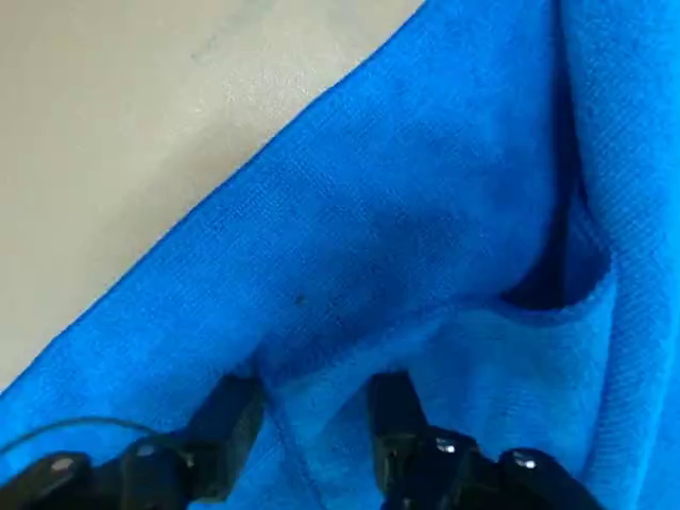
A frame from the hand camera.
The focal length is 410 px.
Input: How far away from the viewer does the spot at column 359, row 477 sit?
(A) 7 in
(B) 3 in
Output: A
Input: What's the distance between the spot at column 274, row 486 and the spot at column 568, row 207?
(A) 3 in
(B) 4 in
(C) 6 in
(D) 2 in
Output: C
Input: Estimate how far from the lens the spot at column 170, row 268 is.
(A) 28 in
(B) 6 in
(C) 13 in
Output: B
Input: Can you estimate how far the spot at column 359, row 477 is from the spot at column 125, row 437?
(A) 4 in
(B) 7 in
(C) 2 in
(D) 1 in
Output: A
